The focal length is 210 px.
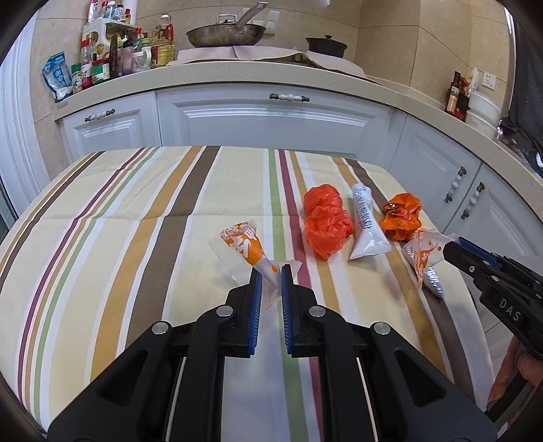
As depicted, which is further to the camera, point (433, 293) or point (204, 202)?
point (204, 202)

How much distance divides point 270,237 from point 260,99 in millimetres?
480

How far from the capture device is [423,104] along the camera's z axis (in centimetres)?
45.5

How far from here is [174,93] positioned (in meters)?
0.466

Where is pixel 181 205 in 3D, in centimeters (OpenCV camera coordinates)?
(-11.6, -1.9, 24.9)

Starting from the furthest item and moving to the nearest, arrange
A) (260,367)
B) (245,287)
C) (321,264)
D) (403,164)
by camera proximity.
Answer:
(403,164) > (321,264) > (260,367) > (245,287)

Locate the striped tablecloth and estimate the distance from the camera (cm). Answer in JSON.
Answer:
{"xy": [136, 221], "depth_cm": 21.8}

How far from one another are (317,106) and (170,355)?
681mm

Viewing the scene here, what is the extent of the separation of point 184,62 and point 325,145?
55.1 centimetres

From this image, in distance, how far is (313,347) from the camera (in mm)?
66

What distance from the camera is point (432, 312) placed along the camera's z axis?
156mm

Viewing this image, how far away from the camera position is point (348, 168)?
377 millimetres

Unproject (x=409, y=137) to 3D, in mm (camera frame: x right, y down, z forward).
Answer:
(477, -286, 574)

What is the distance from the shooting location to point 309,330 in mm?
73

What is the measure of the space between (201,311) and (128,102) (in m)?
0.615

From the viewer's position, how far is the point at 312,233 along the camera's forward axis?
0.620 ft

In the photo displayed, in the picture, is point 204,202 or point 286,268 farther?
point 204,202

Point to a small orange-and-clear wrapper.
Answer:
[243,245]

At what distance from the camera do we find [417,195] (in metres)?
0.582
